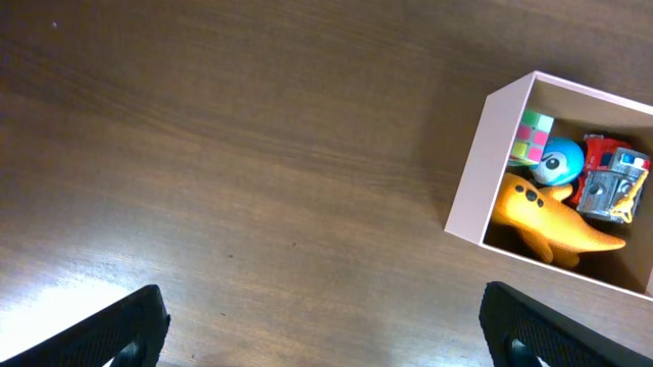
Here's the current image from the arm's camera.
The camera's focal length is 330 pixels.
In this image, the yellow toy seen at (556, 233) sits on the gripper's right.
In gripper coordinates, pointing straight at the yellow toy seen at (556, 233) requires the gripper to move down.
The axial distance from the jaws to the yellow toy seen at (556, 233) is 9.2 inches.
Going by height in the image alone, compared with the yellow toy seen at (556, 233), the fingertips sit lower.
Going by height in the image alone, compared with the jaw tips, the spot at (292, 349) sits lower.
